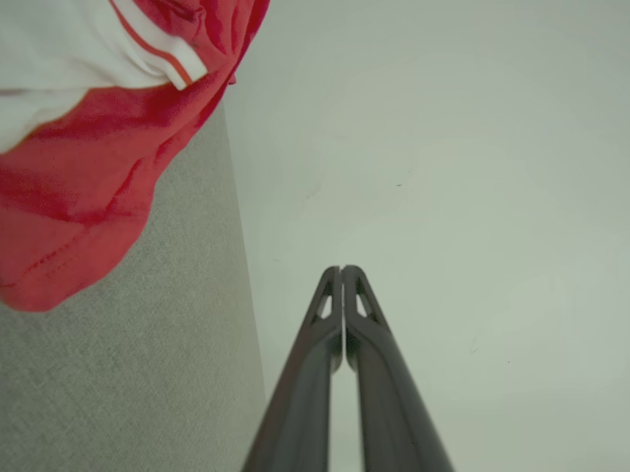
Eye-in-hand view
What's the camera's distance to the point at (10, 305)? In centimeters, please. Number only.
10.8

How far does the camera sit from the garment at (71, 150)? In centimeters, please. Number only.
12.4

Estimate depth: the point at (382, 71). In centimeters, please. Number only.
46.5

